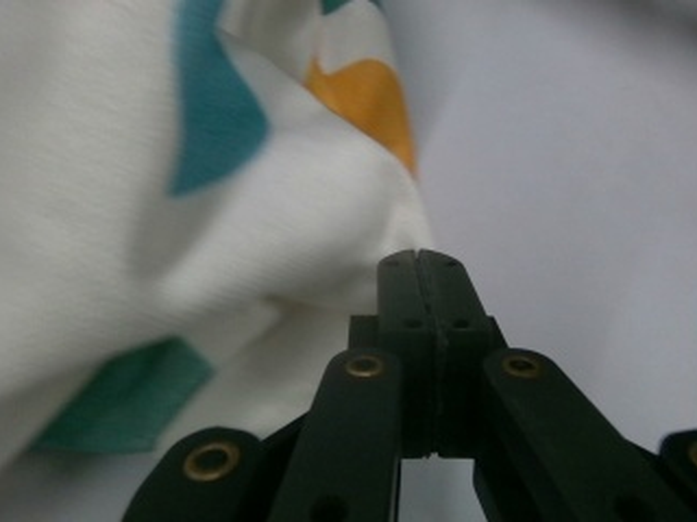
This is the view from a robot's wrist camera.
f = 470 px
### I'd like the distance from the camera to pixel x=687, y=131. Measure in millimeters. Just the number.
220

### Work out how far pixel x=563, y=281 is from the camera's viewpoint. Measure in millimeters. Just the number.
161

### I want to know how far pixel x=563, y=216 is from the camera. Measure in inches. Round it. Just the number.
7

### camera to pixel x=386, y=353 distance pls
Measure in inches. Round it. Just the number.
3

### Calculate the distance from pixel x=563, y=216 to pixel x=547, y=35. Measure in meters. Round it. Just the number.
0.12

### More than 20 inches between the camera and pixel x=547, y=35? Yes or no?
No.

